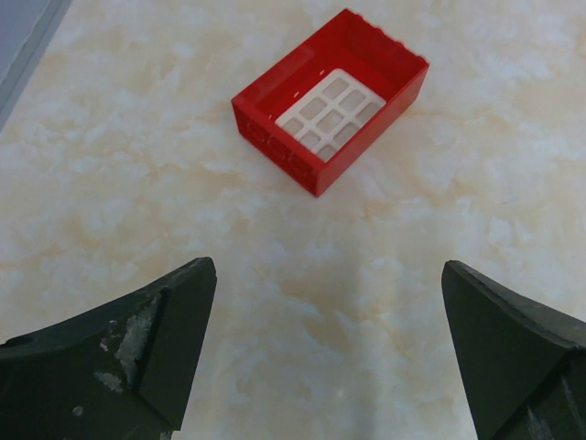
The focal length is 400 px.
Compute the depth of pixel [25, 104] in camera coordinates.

10.1 in

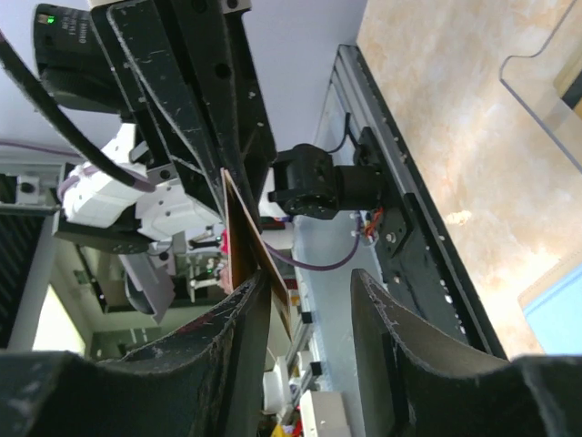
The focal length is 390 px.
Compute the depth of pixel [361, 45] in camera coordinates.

24.2 in

